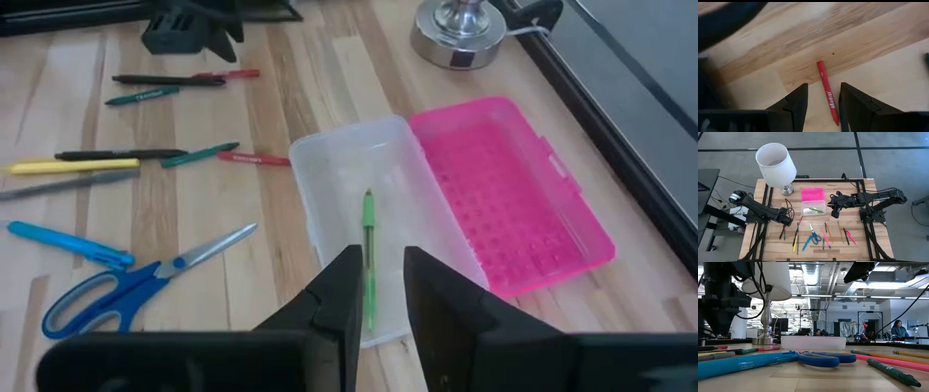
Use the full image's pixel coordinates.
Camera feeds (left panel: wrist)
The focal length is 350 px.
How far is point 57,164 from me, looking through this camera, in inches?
15.1
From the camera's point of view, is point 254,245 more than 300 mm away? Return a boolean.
True
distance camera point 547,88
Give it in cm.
47.3
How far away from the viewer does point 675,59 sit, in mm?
1817
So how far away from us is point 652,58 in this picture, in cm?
181.9
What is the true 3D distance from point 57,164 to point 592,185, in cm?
59.6
